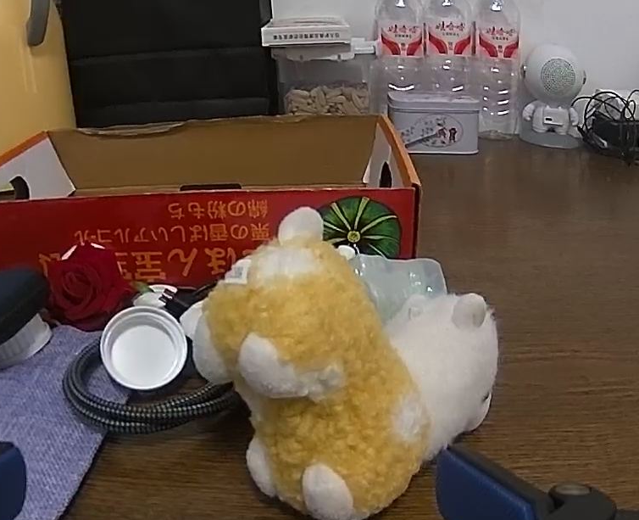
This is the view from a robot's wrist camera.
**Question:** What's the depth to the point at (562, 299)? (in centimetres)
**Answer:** 39.3 centimetres

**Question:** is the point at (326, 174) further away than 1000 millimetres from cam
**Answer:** no

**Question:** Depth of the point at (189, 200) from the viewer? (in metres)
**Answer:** 0.366 metres

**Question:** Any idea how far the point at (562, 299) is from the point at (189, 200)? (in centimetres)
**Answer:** 24.6 centimetres

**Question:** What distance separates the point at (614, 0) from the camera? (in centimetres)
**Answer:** 76.6 centimetres

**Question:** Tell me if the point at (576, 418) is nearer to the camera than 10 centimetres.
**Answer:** no

